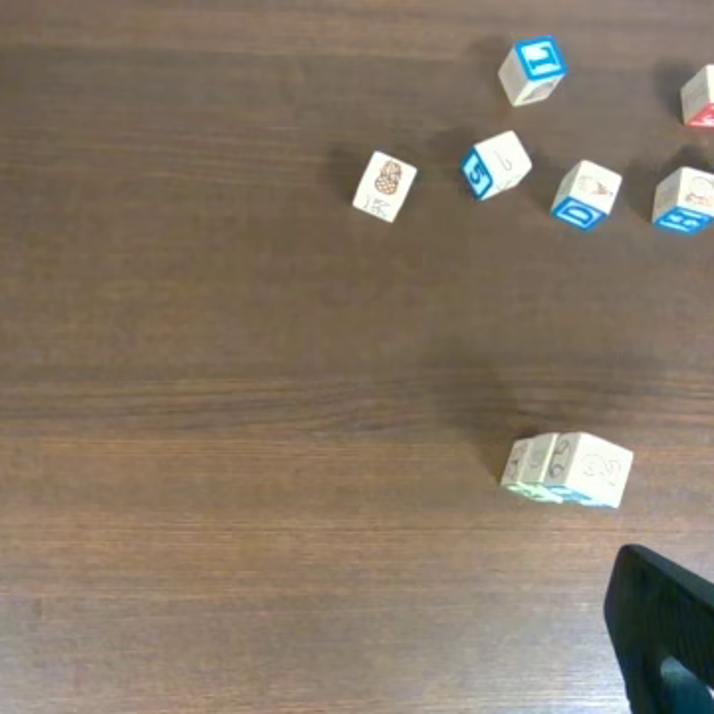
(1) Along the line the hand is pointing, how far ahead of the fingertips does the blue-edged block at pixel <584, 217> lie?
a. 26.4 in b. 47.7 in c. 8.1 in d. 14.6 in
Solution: d.
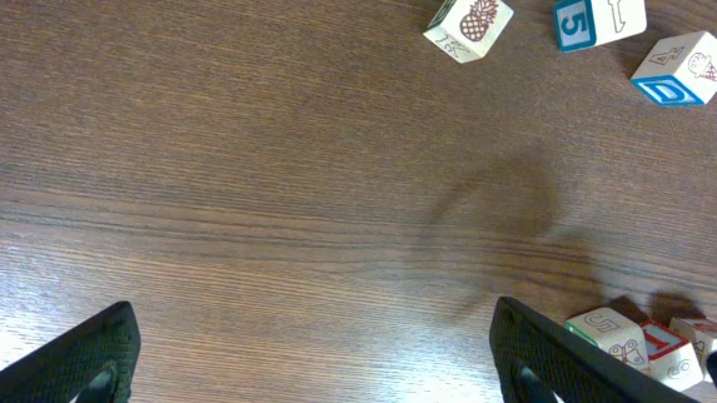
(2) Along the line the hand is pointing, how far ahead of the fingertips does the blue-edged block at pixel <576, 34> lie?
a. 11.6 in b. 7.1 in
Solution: b.
